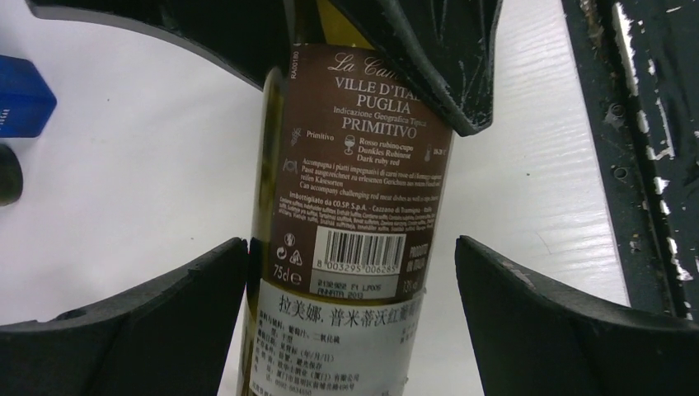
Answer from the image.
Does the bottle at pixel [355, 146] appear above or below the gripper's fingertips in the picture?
Above.
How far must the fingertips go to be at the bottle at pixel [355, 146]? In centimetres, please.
Around 5.7 centimetres.
